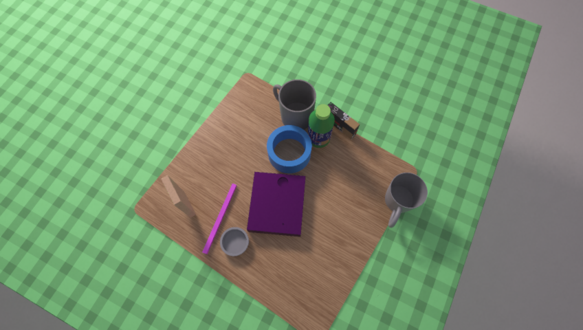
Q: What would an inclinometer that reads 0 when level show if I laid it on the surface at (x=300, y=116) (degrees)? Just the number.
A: 89
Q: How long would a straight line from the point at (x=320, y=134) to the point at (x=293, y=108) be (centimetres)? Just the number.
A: 14
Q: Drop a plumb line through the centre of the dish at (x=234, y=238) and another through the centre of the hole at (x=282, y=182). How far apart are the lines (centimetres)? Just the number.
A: 17
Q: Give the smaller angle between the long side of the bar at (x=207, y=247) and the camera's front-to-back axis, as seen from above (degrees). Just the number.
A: 21
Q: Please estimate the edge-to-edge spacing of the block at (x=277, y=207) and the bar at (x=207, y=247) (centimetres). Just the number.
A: 4
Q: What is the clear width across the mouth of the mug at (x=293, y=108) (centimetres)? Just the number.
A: 8
